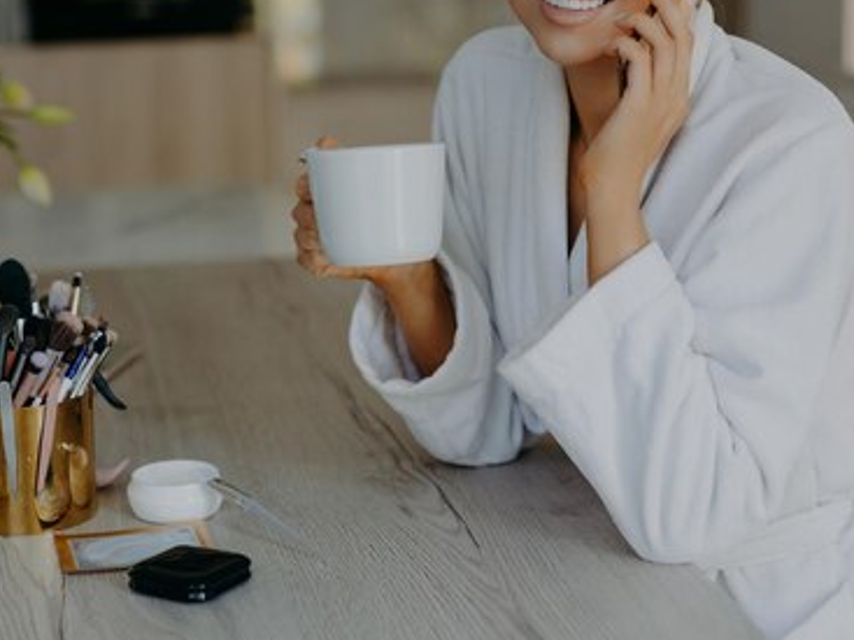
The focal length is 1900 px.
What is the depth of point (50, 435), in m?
1.398
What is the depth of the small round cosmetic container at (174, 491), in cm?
142.5
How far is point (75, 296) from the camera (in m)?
1.468
